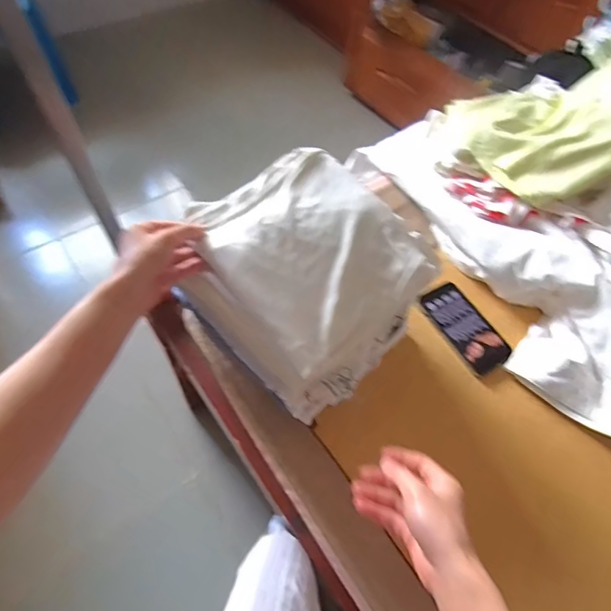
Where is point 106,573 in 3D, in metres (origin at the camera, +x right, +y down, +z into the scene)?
(-0.403, 0.541, 0.896)

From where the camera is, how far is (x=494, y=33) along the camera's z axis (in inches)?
48.06

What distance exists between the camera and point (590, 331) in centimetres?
59.5

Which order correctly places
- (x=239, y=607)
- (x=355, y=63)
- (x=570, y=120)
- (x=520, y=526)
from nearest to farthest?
(x=239, y=607) < (x=520, y=526) < (x=570, y=120) < (x=355, y=63)

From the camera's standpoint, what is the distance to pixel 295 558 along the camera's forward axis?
498mm

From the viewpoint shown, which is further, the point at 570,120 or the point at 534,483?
the point at 570,120

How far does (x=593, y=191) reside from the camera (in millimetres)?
633

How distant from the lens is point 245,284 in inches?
17.84

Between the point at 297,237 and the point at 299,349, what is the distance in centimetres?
12.4

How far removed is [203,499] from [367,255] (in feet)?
2.410

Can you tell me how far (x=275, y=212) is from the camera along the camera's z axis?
48.9 cm

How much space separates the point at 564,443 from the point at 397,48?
1328 millimetres

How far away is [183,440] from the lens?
977mm

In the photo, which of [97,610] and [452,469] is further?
[97,610]

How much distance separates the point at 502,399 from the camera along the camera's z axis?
0.601 m

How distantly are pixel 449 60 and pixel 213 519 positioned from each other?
4.585 ft

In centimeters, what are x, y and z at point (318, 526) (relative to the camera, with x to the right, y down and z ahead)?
(1.5, 26.1, 52.3)

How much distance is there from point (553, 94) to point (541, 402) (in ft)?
1.784

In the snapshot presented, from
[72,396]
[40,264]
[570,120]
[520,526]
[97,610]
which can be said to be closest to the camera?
[72,396]

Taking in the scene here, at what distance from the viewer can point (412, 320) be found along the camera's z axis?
25.30 inches

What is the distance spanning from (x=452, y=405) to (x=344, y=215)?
311 millimetres

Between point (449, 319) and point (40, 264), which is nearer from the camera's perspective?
point (449, 319)

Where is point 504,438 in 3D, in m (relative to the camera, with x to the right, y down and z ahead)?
(0.262, 0.175, 0.583)
